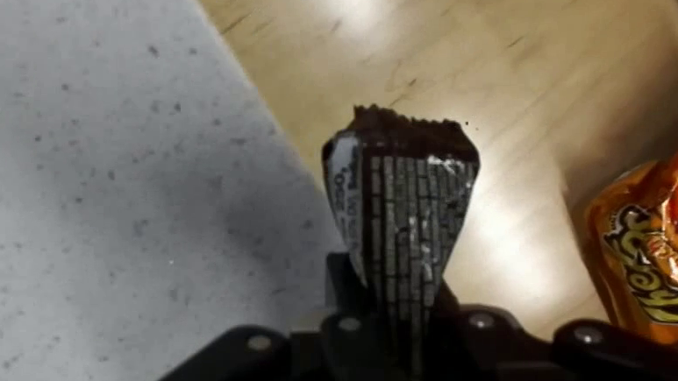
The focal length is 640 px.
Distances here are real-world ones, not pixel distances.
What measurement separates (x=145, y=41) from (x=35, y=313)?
88mm

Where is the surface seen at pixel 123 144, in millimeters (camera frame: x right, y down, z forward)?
(-62, -13, 178)

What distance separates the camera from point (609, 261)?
34.1 cm

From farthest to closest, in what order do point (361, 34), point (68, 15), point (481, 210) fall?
point (481, 210), point (361, 34), point (68, 15)

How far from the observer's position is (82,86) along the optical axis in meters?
0.174

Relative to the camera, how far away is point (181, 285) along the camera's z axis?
0.615 feet

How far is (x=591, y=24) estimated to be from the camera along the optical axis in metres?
0.342

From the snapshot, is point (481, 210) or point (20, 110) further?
point (481, 210)

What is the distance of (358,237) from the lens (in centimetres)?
14.2

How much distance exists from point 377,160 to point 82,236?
9.5 cm

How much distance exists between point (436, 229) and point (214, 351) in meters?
0.057

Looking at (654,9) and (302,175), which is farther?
(654,9)

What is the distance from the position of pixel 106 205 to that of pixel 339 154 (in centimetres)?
7.7

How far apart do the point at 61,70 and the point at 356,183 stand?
0.302 feet

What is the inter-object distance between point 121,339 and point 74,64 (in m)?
0.083

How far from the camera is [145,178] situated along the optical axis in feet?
0.593

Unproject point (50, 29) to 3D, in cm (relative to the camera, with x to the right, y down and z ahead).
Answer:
(-7.9, -4.4, 17.1)

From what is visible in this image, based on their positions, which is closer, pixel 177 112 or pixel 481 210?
pixel 177 112

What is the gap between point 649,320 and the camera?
0.337 m

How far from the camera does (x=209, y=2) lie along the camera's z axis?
0.320 m

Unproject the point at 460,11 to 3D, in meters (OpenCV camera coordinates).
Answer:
(0.059, -0.089, 0.334)

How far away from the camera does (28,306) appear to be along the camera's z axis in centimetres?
18.4

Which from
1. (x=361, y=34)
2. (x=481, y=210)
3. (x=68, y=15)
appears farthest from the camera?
(x=481, y=210)
